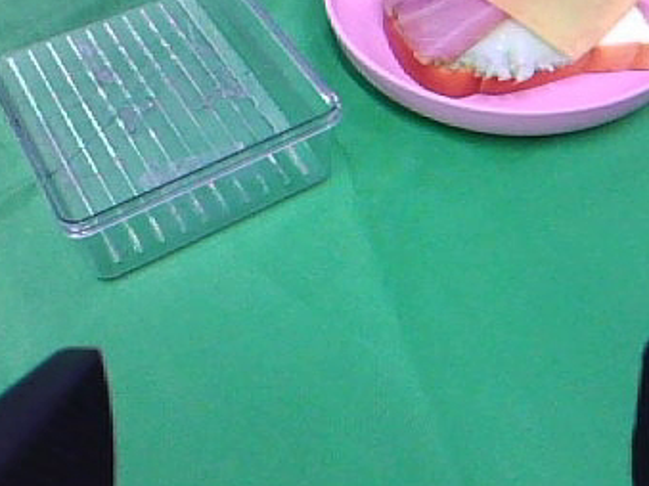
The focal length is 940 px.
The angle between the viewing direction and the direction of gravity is 36 degrees.
